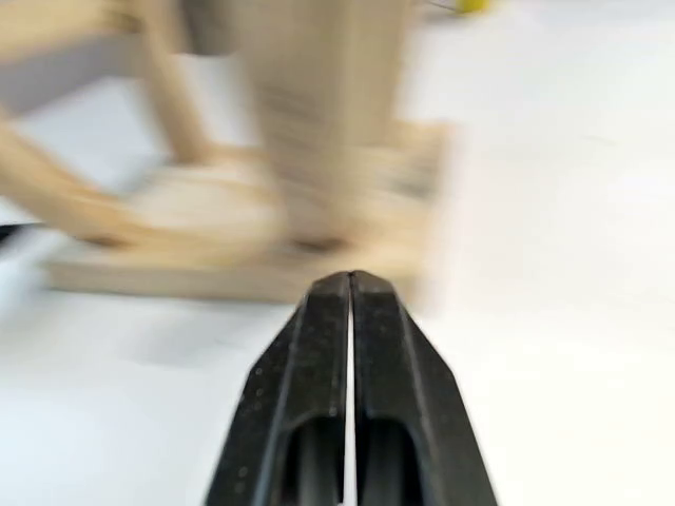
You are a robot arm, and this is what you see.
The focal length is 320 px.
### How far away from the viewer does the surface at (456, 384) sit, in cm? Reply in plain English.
The depth of the surface at (456, 384) is 6 centimetres.

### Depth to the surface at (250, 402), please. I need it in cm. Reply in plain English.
The distance from the camera to the surface at (250, 402) is 6 centimetres.

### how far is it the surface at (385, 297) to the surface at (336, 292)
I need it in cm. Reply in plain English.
Measured in 3D, the distance from the surface at (385, 297) to the surface at (336, 292) is 1 centimetre.

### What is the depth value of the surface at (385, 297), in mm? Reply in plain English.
Relative to the camera, the surface at (385, 297) sits at a depth of 74 millimetres.

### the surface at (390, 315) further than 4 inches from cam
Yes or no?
No.

